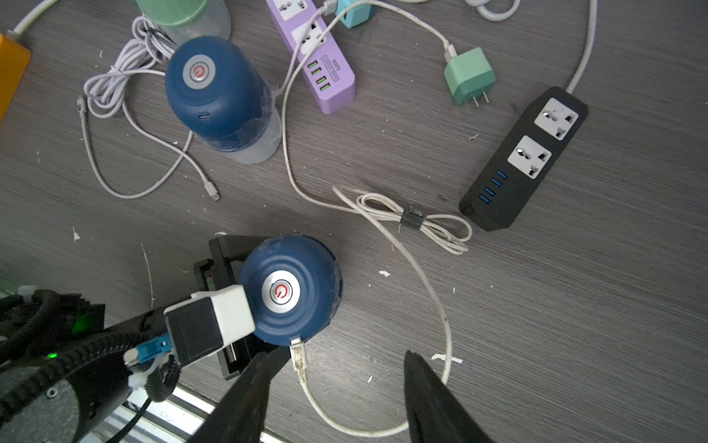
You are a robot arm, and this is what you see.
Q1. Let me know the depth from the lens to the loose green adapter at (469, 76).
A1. Somewhere near 285 mm.

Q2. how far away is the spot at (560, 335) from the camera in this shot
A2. It's about 271 mm away.

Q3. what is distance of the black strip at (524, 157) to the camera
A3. Around 266 mm.

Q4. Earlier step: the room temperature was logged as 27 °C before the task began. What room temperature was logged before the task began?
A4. The logged room temperature was 27 °C.

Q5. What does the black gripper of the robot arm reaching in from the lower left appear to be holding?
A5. It appears to be holding a rounded blue device with a power symbol on its top.

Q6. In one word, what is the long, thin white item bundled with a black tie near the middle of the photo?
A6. Cable

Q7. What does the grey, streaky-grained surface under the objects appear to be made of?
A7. Wood or wood-look laminate

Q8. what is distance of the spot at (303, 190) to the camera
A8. Roughly 316 mm.

